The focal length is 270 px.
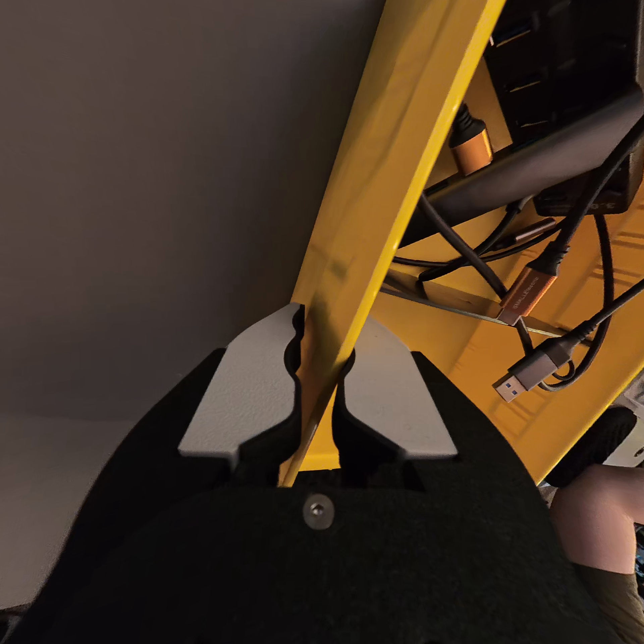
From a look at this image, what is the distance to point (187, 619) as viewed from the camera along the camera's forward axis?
38 mm

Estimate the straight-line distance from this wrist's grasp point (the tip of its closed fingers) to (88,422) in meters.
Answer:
0.17

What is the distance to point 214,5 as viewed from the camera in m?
0.11

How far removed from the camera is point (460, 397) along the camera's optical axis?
0.08 m

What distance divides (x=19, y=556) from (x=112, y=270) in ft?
0.82

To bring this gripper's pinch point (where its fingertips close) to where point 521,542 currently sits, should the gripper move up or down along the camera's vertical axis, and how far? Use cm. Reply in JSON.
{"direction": "down", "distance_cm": 4.8}

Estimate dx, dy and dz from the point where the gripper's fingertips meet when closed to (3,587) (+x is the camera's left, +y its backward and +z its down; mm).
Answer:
(253, -72, 221)

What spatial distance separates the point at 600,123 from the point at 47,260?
10.01 inches

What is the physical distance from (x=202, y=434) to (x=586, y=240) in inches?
10.59

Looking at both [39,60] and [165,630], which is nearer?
[165,630]

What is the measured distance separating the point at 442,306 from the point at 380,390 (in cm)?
6.8

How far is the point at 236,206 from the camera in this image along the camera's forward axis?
15.0 cm

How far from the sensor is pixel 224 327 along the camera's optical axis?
0.588 ft

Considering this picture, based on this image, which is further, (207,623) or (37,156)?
(37,156)

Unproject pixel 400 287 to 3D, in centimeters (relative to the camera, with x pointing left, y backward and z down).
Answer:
(-3.7, -12.9, -1.7)

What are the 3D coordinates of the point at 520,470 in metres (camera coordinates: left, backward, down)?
(-0.044, -0.060, 0.033)

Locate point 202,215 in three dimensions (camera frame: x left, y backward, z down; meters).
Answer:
(0.065, -0.147, -0.058)

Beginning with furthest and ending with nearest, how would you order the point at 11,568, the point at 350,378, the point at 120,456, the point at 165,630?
the point at 11,568 > the point at 350,378 > the point at 120,456 > the point at 165,630

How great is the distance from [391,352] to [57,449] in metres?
0.23

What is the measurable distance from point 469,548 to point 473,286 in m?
0.21

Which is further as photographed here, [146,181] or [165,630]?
[146,181]

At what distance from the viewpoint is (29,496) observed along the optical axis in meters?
0.19

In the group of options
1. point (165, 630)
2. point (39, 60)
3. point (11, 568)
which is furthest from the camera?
point (11, 568)

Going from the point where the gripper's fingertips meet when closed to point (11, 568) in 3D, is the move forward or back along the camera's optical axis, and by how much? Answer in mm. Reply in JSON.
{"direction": "forward", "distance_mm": 67}

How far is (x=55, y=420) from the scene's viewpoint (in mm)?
171

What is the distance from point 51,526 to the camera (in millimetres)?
205

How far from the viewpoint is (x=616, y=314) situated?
0.18m
